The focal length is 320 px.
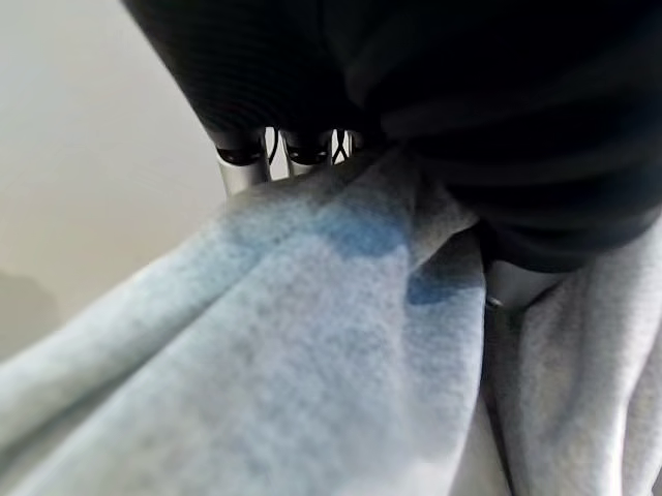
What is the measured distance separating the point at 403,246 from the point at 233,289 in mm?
45

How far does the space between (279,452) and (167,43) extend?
8.6cm

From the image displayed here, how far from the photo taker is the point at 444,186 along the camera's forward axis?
0.267 ft

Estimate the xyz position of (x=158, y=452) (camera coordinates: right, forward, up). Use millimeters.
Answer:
(-33, 60, -34)

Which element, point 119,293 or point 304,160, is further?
point 304,160

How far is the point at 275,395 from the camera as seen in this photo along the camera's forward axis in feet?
0.228

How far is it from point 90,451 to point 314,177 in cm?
7.9

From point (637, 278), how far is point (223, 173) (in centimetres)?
12.5

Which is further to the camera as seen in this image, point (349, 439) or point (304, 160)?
point (304, 160)

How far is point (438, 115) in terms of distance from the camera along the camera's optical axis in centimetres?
6.0

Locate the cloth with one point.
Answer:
(310, 341)

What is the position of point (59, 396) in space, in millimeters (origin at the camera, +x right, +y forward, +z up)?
(-56, 65, -26)

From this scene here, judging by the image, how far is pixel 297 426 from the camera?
0.069m

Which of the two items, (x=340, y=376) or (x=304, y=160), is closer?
(x=340, y=376)

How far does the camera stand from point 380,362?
7.8 centimetres

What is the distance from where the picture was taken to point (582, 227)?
7.4cm

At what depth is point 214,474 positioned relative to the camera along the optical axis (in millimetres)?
60

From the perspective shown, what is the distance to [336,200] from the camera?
3.47 inches
